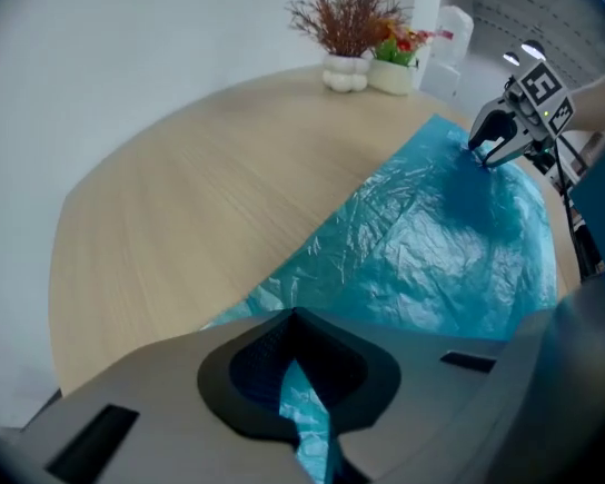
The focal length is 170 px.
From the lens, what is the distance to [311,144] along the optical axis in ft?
0.615

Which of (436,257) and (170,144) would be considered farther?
(170,144)

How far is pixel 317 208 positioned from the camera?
141 mm

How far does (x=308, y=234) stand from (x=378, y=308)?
0.079 m

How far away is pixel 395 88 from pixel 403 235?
424 millimetres

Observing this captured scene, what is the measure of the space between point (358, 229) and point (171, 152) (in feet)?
0.887

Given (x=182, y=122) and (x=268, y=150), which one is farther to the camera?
(x=182, y=122)

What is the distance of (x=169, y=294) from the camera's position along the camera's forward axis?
0.103 m

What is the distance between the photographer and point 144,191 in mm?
150

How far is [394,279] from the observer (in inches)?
4.90

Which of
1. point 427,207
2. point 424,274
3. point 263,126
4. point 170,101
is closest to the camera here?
point 424,274

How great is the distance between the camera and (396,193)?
0.152 metres

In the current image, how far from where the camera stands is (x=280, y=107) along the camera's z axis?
246mm

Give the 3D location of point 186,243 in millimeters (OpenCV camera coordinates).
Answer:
(-97, 3, 123)

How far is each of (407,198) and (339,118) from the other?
0.179 metres

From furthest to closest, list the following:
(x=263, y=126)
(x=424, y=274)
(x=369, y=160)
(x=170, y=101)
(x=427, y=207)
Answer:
(x=170, y=101)
(x=263, y=126)
(x=369, y=160)
(x=427, y=207)
(x=424, y=274)

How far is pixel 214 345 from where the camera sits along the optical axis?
2.57 inches

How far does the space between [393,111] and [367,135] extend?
0.149 metres

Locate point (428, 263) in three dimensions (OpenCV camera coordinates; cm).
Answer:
(11.0, 2.0, 12.8)

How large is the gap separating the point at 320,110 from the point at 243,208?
0.237 m

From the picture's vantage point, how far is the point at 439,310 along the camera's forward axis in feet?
0.317

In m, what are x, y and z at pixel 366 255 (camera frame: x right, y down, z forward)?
(0.052, 0.011, 0.132)

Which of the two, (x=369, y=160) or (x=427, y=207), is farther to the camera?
(x=369, y=160)
